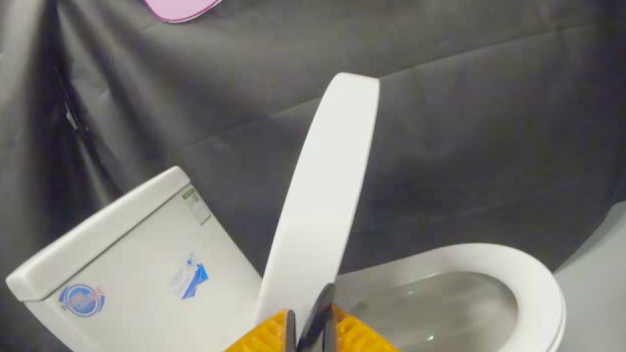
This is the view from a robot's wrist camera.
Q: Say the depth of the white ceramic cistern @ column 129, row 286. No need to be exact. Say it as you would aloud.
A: three hundred fifteen millimetres
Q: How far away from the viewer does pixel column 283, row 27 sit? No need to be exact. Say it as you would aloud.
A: six hundred twenty-seven millimetres
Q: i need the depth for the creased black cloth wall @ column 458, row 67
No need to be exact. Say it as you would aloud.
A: five hundred sixty-eight millimetres
